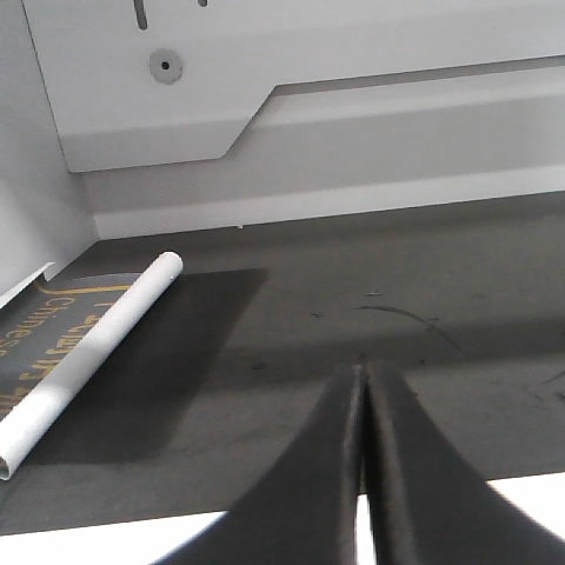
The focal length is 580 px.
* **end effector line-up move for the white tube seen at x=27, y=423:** Left: 26 cm / down: 22 cm.
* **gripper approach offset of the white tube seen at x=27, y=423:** 29 cm.
